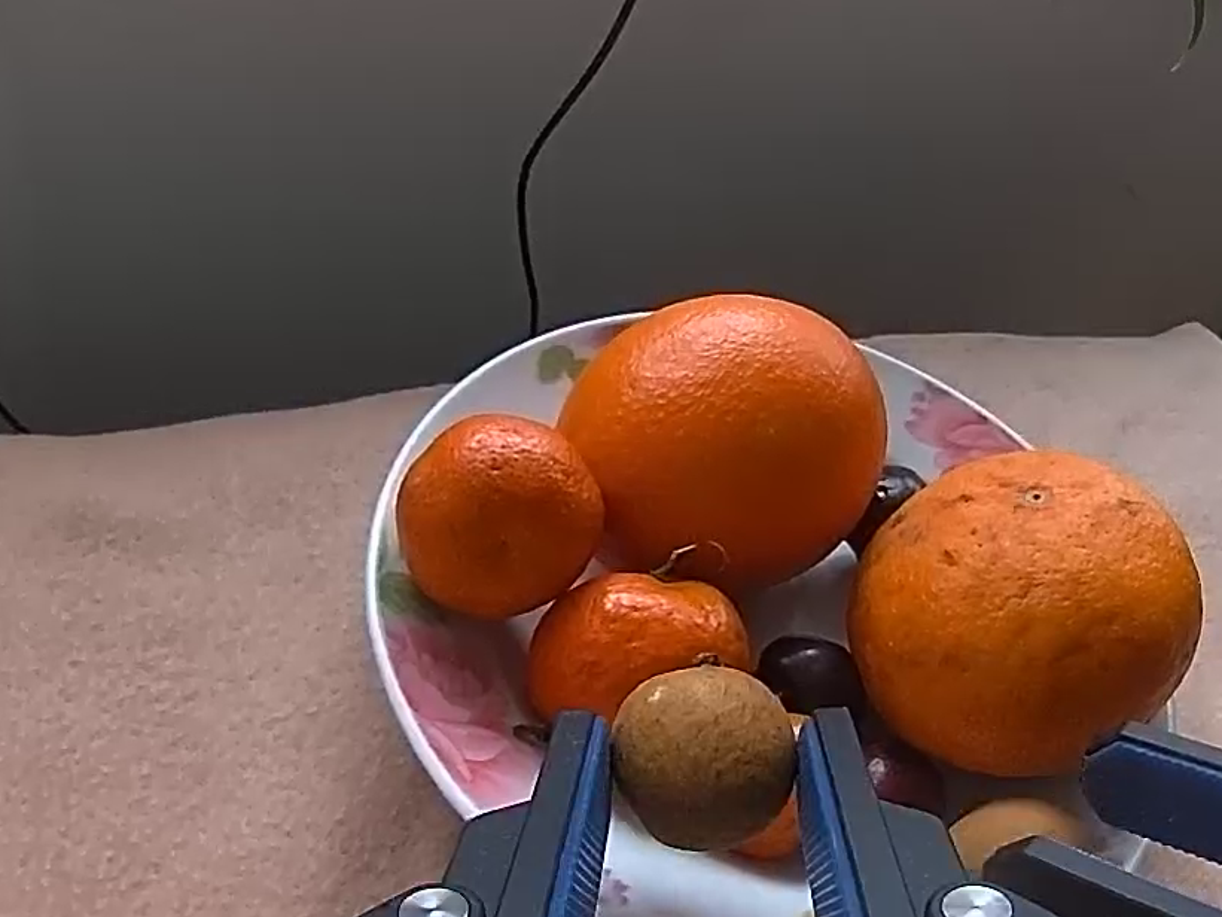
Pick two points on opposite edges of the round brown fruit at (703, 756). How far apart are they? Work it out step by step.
Real size ≈ 2.5 cm
Edges: (703, 667), (703, 850)
Size in the image = 850 - 667 = 183 px
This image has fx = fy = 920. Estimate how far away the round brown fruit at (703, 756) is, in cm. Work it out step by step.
Distance from the camera = focal length * real size / size in the image = 920 * 2.5 / 183 = 12.6 cm
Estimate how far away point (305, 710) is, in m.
0.17
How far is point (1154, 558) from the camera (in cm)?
15.6
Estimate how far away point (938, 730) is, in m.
0.16
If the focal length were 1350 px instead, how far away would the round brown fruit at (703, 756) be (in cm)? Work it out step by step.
Distance from the camera = focal length * real size / size in the image = 1350 * 2.5 / 183 = 18.4 cm
